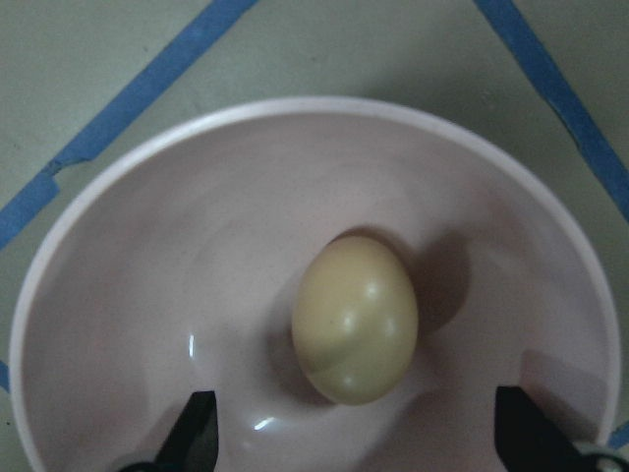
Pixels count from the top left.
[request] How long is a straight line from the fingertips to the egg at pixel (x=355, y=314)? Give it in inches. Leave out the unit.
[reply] 1.4
